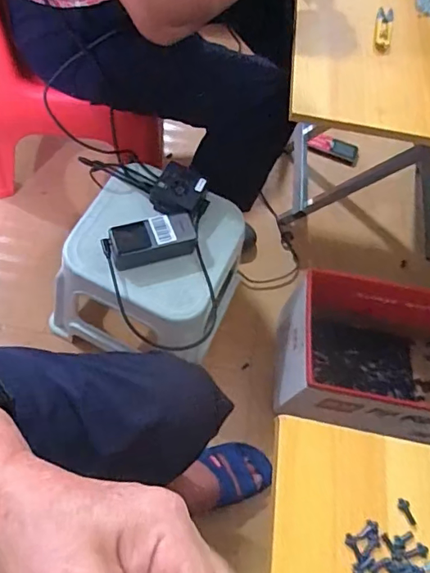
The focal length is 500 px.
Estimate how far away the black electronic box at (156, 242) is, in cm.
77.7
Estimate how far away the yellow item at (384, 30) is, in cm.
77.0
